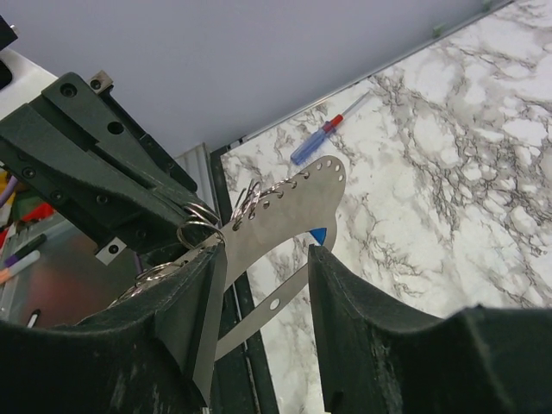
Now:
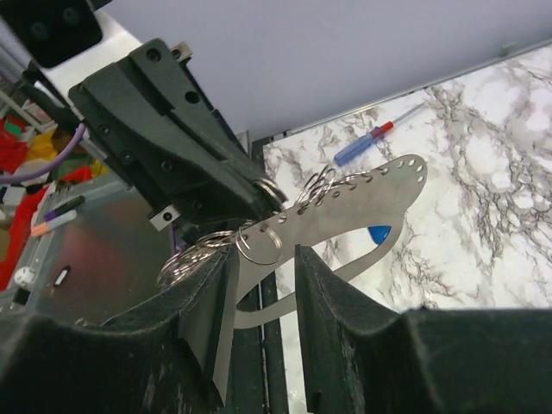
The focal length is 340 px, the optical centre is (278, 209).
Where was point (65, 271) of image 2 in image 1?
[35, 315]
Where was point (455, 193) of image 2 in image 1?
[410, 175]
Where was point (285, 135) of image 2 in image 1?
[241, 142]
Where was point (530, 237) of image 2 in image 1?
[483, 206]
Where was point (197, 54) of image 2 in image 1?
[138, 74]
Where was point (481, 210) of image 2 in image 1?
[435, 187]
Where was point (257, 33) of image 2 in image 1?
[195, 45]
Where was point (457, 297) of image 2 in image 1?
[424, 275]
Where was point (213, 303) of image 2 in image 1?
on the gripper
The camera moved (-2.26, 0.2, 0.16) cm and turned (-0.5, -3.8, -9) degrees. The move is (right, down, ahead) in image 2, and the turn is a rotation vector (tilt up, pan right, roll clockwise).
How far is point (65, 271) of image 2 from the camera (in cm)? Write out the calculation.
In image 1: (35, 315)
Lens distortion: small
Without the rotation = (35, 315) rotated by (0.5, 3.8, 9) degrees = (56, 271)
Disparity in x = 56 - 65 = -9 px, too small to triangulate
Estimated depth ~ 69.8 cm
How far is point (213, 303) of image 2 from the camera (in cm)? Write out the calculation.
In image 1: it moves with the camera, so can't triangulate
Estimated depth ~ 10.9 cm
